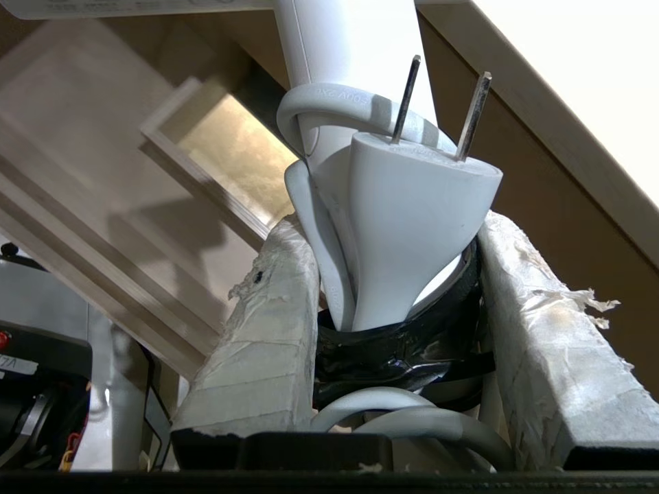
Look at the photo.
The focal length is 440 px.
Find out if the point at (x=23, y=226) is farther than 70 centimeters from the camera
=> No.
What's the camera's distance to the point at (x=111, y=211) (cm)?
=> About 68.1 centimeters from the camera.
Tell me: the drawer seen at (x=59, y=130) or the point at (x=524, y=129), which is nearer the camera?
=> The point at (x=524, y=129), by the look of it.
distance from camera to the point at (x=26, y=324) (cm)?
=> The camera is 66.1 centimeters from the point at (x=26, y=324).
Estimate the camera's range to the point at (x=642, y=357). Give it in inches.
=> It's 18.3 inches away.
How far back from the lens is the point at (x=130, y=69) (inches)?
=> Estimated at 26.8 inches.
